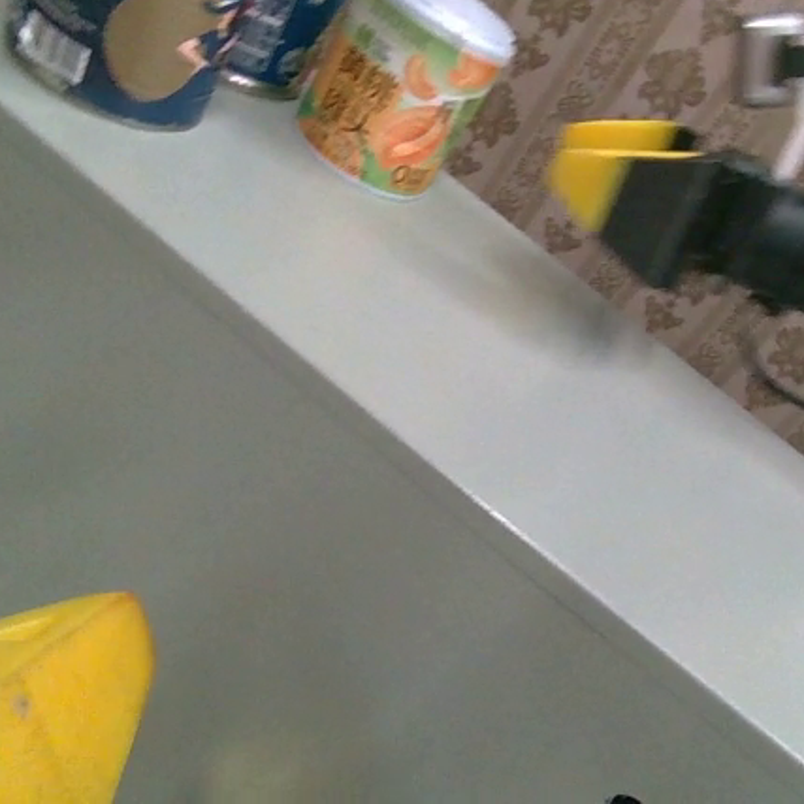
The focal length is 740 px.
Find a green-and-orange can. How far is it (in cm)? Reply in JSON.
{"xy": [413, 55], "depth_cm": 30.5}
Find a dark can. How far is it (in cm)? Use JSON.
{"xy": [128, 2], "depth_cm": 24.3}
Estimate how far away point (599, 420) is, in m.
0.306
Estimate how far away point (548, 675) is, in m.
0.241
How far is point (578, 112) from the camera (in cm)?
76.1
